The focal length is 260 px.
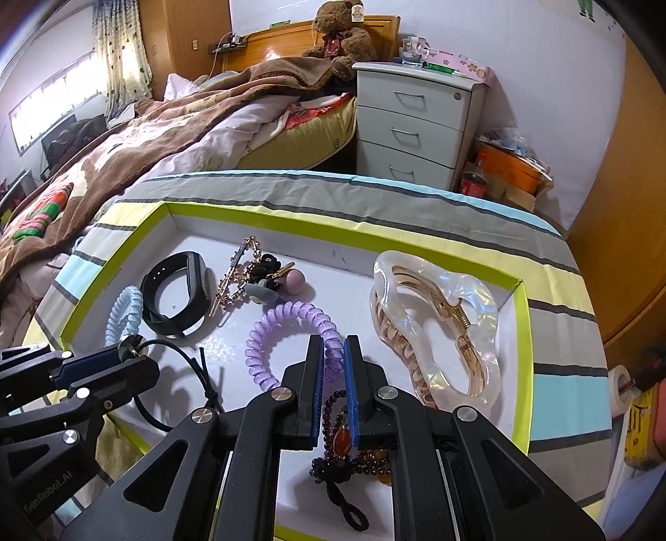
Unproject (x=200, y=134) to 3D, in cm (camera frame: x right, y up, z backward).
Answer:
(-34.3, 38.0, -52.7)

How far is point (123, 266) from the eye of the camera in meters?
0.156

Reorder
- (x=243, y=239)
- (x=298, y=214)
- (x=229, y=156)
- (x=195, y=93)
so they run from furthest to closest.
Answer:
(x=195, y=93) > (x=229, y=156) > (x=298, y=214) > (x=243, y=239)

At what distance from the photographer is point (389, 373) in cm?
12.7

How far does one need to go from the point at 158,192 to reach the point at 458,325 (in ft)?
1.153

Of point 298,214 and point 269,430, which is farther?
point 298,214

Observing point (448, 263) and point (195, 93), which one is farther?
point (195, 93)

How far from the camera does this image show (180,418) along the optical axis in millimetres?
109

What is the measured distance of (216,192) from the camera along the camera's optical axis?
243 mm

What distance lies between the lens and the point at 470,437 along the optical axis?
0.182 feet

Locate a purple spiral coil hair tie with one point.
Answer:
(291, 328)

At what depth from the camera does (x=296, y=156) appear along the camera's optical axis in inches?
28.95

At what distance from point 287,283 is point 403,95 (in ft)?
2.653

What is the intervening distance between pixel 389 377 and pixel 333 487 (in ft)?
0.209

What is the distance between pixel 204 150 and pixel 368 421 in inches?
23.80

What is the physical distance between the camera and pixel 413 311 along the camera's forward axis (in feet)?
0.489

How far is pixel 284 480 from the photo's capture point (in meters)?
0.092

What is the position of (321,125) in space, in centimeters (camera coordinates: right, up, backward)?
(-3.3, 51.5, -74.4)
